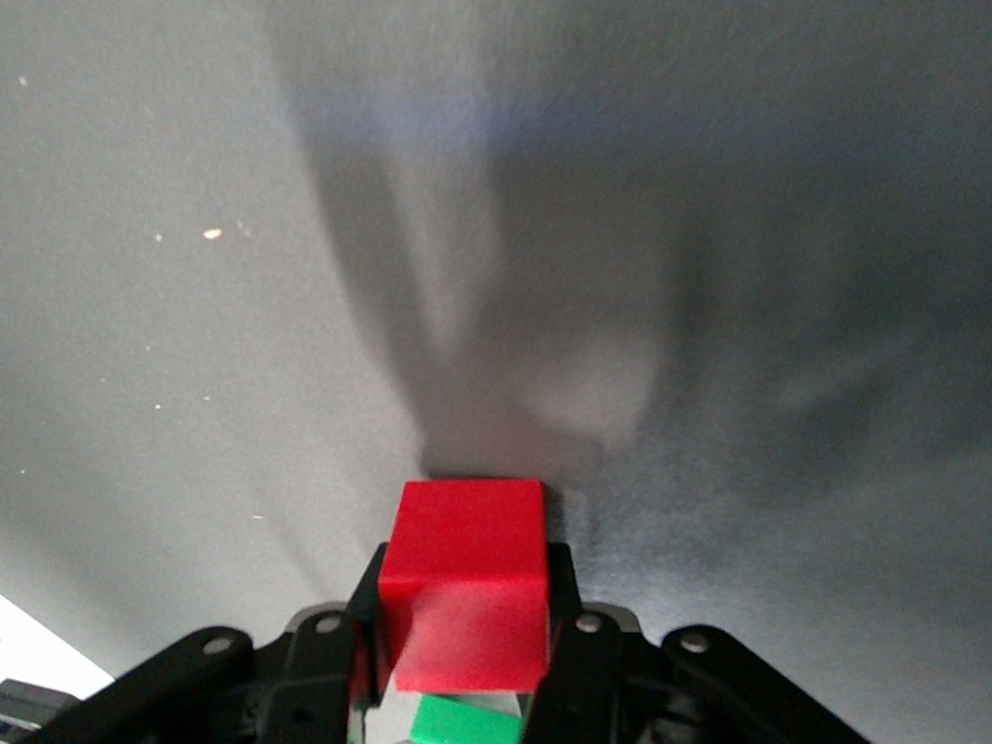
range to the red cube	12.4 centimeters
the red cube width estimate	3.5 centimeters
